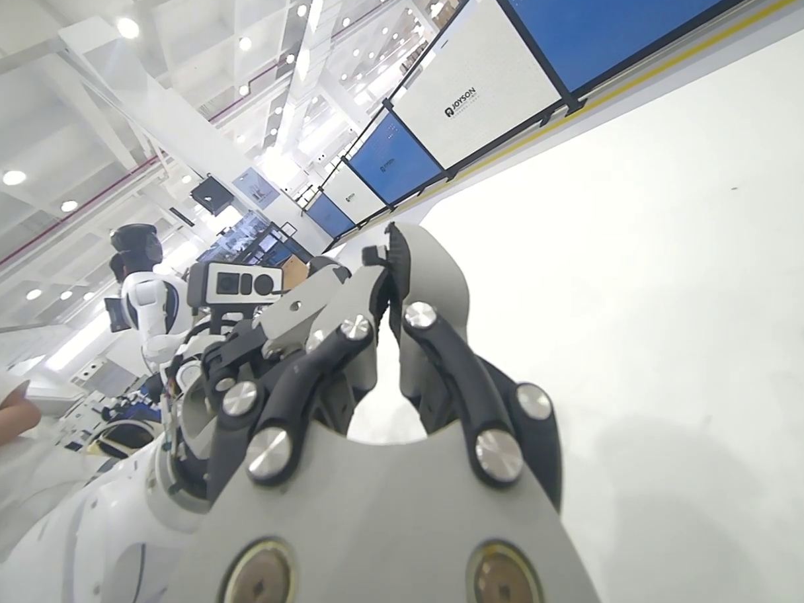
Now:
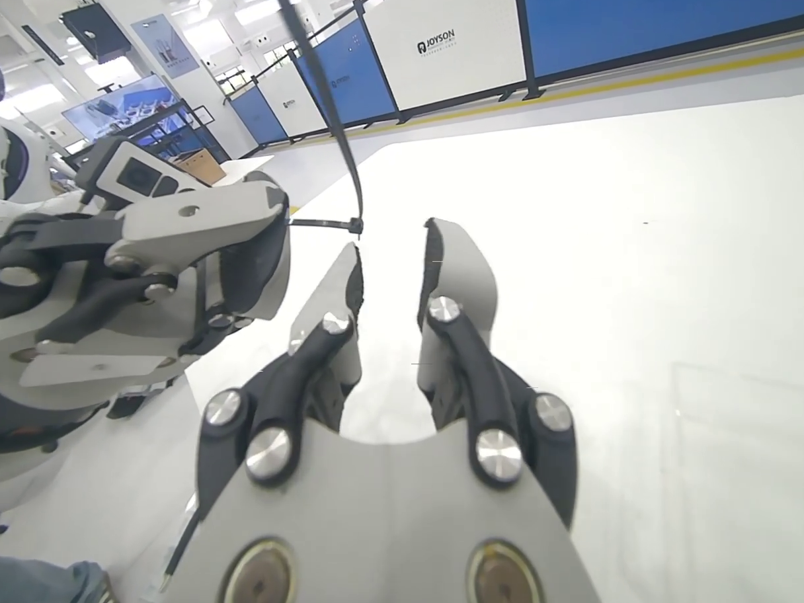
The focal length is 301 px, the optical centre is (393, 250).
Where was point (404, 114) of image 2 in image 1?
[451, 171]
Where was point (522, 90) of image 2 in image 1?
[561, 108]
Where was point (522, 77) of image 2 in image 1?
[556, 97]
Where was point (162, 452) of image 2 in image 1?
hidden
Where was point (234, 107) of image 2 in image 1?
[309, 215]
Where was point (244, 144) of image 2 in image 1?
[322, 241]
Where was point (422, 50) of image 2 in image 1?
[450, 114]
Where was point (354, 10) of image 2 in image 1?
[385, 108]
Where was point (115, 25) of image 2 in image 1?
[222, 186]
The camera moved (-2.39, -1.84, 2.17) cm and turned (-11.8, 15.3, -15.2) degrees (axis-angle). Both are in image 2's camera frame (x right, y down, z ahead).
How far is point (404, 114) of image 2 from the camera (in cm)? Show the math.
Match in image 1: (451, 171)
Lens distortion: small
With the camera's turn undone = (451, 171) rotated by (11.8, -15.3, 15.2) degrees = (400, 112)
Parallax in x = 400 − 404 = -4 px, too small to triangulate
Estimated depth ≈ 292.6 cm
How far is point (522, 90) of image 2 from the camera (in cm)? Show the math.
Match in image 1: (561, 108)
Lens distortion: small
With the camera's turn undone = (561, 108) rotated by (11.8, -15.3, 15.2) degrees = (517, 88)
Parallax in x = 517 − 522 = -5 px, too small to triangulate
Estimated depth ≈ 217.7 cm
